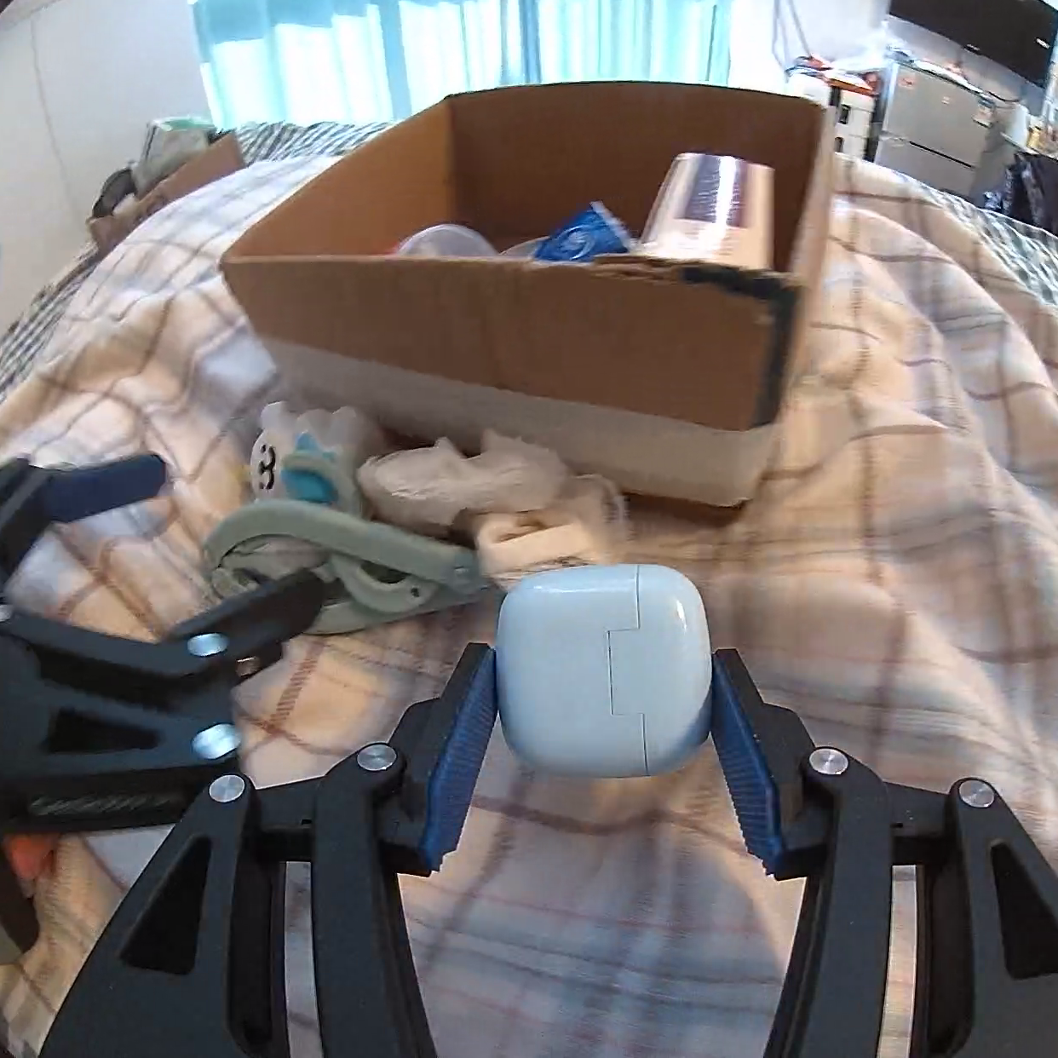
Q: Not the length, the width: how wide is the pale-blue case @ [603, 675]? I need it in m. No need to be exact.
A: 0.05
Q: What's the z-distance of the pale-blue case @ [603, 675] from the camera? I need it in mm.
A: 106
